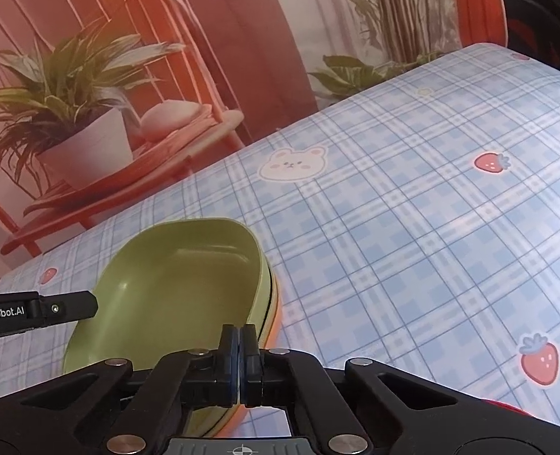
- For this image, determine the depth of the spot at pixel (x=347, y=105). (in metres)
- The depth of the spot at pixel (x=347, y=105) is 0.396 m.
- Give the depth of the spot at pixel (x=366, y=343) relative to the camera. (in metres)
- Along the camera's viewing axis, the spot at pixel (x=366, y=343) is 0.213 m out.
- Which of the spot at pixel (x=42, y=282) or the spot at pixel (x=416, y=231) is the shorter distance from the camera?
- When the spot at pixel (x=42, y=282) and the spot at pixel (x=416, y=231) are compared by distance to the camera, the closer is the spot at pixel (x=416, y=231).
